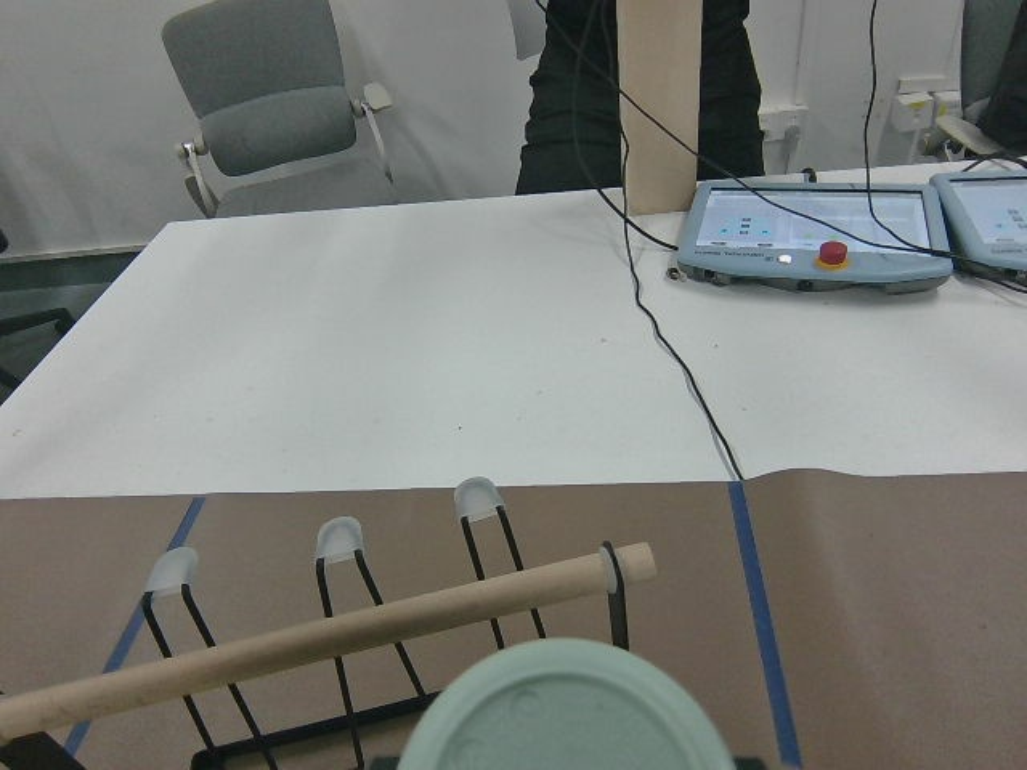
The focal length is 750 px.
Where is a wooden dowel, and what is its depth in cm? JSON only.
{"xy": [429, 613], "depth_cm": 26.6}
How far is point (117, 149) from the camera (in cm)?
241.5
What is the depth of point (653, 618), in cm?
45.2
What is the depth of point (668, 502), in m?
0.518
